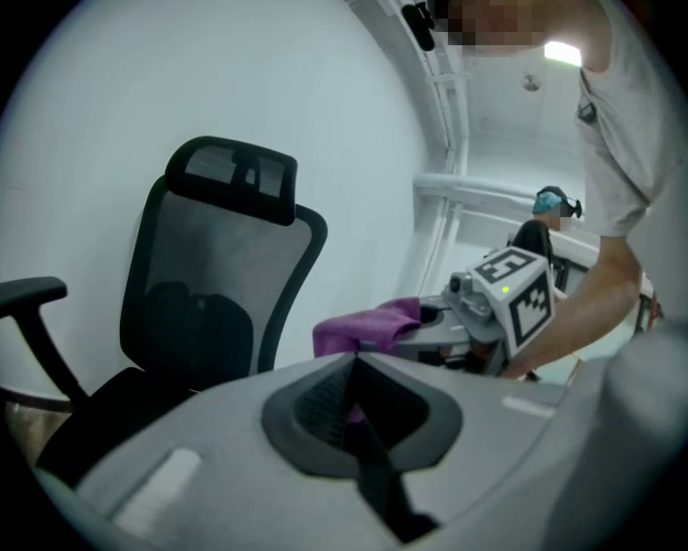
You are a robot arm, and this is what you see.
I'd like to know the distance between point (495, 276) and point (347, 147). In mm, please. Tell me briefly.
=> Point (347, 147) lies at a distance from point (495, 276) of about 1319 mm.
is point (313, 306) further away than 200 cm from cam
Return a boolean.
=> false
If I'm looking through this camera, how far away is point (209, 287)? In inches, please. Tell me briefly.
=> From where the picture was taken, point (209, 287) is about 11.1 in away.
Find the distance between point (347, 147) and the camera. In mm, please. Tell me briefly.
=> Seen from the camera, point (347, 147) lies at a depth of 1033 mm.
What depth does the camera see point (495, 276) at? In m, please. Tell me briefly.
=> From where the picture was taken, point (495, 276) is about 0.117 m away.
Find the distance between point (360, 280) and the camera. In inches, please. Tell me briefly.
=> Point (360, 280) is at a depth of 67.8 in.
